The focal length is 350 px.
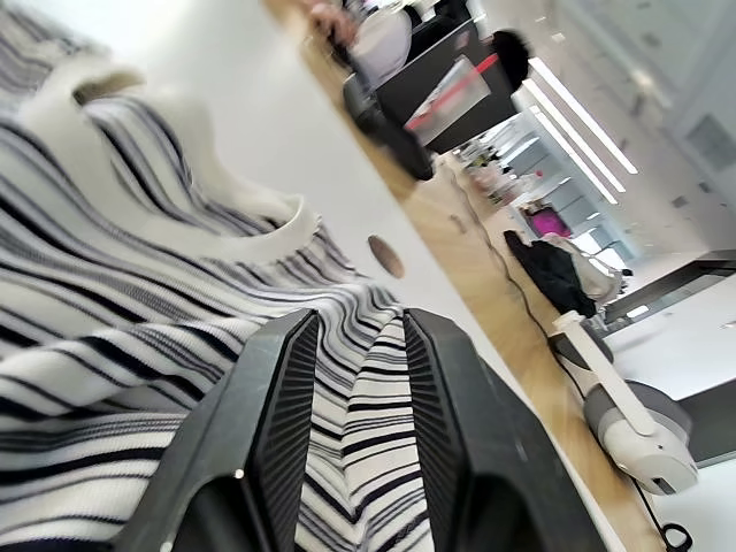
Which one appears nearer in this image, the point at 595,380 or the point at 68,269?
the point at 68,269

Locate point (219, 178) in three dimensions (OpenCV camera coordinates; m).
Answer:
(-0.071, -0.057, 0.169)

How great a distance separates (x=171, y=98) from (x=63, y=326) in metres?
0.107

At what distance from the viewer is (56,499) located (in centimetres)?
7.7

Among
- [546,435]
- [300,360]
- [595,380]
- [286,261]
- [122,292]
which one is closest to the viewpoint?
[546,435]

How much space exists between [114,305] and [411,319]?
3.73 inches

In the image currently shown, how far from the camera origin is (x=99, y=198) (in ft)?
0.407

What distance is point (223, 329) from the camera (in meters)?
0.124

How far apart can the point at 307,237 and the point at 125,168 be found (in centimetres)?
9.8

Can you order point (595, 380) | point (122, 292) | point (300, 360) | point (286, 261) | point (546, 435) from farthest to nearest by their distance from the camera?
point (595, 380), point (286, 261), point (122, 292), point (300, 360), point (546, 435)

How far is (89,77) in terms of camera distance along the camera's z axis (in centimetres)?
14.1

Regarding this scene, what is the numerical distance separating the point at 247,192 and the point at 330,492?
14.9 centimetres

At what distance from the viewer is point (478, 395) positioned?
0.207 feet

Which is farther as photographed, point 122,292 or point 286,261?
point 286,261

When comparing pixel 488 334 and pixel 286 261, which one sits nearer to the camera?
pixel 286 261

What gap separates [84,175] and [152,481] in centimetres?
11.6

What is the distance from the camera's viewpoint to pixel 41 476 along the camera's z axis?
0.255ft

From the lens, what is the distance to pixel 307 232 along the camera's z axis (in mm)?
213

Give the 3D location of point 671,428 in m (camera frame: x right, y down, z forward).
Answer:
(0.421, 0.182, 0.479)

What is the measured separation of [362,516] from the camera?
13.7cm

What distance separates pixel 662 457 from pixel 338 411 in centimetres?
51.8

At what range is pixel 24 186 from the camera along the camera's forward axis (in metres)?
0.106

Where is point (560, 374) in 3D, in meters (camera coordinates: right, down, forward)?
(0.307, 0.123, 0.553)
